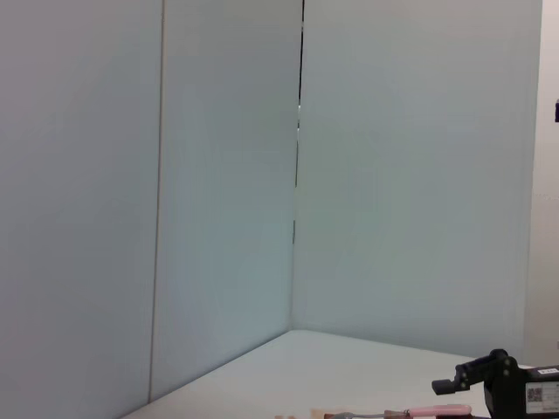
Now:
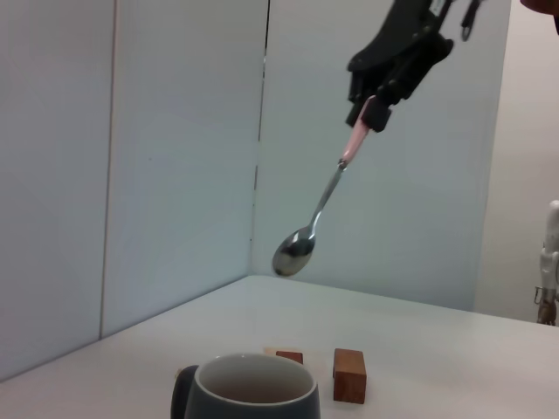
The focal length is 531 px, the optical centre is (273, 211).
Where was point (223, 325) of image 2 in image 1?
[267, 384]
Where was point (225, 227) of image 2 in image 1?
[265, 282]
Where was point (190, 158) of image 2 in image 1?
[231, 217]
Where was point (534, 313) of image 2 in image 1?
out of view
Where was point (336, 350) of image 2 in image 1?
[386, 411]
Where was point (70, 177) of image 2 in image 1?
[121, 244]
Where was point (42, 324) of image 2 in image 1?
[95, 388]
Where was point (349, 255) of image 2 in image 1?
[391, 307]
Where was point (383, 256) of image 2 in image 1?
[425, 307]
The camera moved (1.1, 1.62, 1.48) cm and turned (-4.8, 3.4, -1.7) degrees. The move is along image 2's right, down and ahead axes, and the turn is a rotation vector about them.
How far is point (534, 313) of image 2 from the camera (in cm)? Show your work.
In image 1: out of view, so can't triangulate
Estimated depth: about 240.4 cm
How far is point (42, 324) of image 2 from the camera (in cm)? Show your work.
In image 1: (95, 388)
Lens distortion: small
Without the rotation = (95, 388) rotated by (4.8, -3.4, 1.7) degrees = (59, 337)
Parallax in x = 59 - 42 = 17 px
Pixels from centre = 59 - 273 = -214 px
Depth = (focal length * move right - pixels from centre * move ahead) / parallax = (531 * 1.1 - (-214) * 1.48) / 17 = (584.1 - (-316.72)) / 17 = 900.82 / 17 = 53.0 cm
